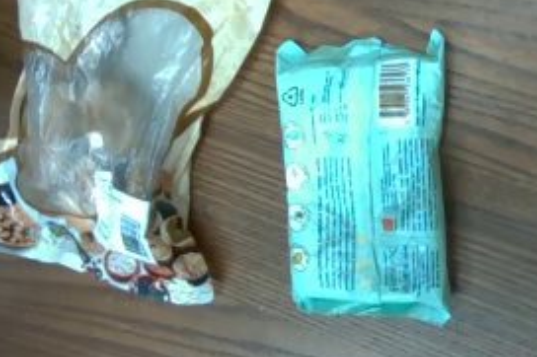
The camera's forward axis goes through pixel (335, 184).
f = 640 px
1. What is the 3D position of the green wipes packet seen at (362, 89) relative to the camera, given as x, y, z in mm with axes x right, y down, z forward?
[12, -41, 277]
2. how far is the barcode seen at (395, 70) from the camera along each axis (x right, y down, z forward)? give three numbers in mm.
[26, -49, 273]
